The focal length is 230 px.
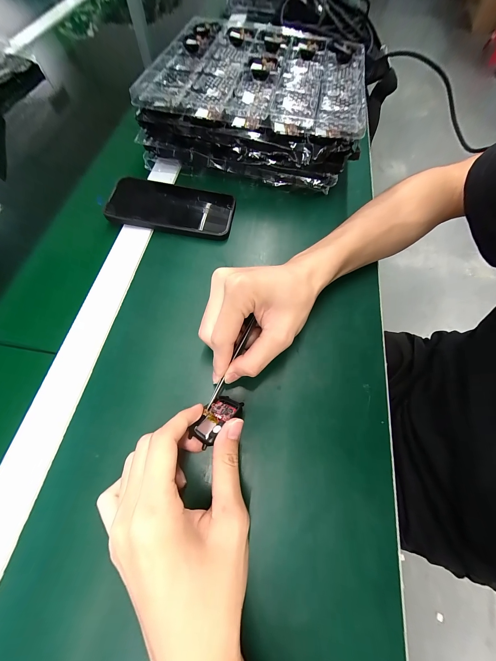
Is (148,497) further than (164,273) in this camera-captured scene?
No

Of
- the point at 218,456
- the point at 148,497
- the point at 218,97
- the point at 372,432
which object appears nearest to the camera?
the point at 148,497

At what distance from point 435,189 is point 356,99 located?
0.519 feet

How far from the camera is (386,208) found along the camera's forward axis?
0.878 feet

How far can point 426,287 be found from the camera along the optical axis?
1.213 meters

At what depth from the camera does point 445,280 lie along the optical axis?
1198 mm

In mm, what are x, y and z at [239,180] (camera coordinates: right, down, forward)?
(-12, -221, 346)

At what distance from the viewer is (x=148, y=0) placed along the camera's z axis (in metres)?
1.111

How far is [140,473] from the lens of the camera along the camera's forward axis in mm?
162

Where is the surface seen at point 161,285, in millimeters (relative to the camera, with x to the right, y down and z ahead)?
(-115, -60, 312)

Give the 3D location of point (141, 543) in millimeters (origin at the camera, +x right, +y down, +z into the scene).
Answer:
(-58, 117, 129)

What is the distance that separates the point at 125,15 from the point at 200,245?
158.3 cm

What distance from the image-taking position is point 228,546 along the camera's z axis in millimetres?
147

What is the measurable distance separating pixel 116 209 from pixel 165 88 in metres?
0.181

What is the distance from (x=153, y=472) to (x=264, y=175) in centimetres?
36.7

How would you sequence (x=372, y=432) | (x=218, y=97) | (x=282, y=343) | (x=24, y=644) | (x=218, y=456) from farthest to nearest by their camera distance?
(x=24, y=644)
(x=218, y=97)
(x=372, y=432)
(x=282, y=343)
(x=218, y=456)

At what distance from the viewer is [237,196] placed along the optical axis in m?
0.366

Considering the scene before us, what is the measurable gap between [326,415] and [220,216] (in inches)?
14.46

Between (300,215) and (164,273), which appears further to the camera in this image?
(300,215)

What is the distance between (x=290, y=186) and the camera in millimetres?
340

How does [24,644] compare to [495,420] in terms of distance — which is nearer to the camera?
[495,420]

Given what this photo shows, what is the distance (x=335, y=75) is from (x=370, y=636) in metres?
0.608

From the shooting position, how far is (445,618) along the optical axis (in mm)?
717
